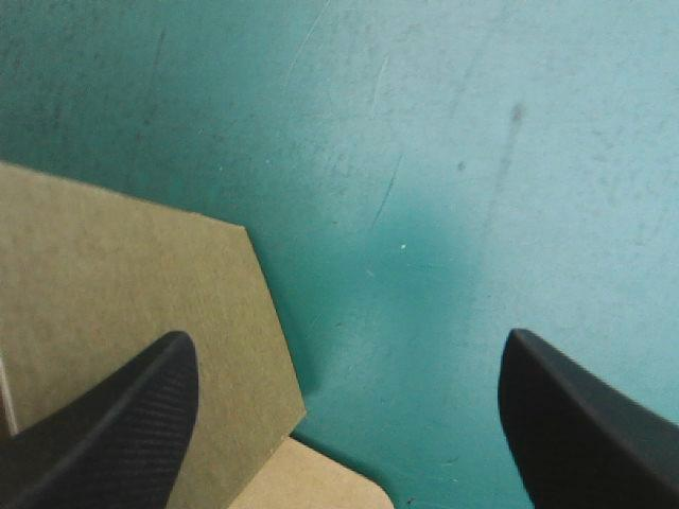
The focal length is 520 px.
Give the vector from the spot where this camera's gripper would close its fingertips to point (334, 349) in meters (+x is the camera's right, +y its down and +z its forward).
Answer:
(-0.003, 0.033, 0.162)

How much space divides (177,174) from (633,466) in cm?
26.5

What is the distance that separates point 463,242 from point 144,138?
184 mm

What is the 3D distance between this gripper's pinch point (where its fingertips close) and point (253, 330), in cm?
13.1

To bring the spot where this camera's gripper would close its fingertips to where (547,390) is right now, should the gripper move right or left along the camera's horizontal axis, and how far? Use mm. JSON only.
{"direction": "right", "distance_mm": 37}

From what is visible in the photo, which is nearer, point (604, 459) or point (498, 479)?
point (604, 459)

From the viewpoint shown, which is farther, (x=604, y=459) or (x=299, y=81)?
(x=299, y=81)

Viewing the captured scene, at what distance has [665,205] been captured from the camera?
259 millimetres

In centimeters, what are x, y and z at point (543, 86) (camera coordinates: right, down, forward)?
(10.3, -7.2, 26.4)

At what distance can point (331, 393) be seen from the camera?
28.6 cm

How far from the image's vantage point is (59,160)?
30.2cm

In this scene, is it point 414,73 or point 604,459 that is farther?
point 414,73

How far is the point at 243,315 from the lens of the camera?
24.1 cm

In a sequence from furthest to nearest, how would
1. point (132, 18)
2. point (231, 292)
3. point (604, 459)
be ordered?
point (132, 18) → point (231, 292) → point (604, 459)

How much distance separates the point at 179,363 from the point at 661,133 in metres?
0.252

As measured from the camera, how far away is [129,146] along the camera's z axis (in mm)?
296

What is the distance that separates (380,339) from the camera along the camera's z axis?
11.07 inches

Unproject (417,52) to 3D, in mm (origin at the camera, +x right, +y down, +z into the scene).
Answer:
(41, -92, 272)

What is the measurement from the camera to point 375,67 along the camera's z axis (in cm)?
27.6

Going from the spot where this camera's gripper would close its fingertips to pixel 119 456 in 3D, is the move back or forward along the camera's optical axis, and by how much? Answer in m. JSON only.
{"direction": "back", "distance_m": 0.038}

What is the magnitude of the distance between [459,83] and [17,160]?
0.252 metres

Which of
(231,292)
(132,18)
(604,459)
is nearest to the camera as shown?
(604,459)

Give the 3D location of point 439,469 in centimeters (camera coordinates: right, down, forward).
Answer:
(5.4, 12.7, 27.9)

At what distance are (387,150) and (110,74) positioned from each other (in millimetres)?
161

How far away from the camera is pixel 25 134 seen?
0.996 feet

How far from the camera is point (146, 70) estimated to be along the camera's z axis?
29.3cm

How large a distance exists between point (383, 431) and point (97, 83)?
249 mm
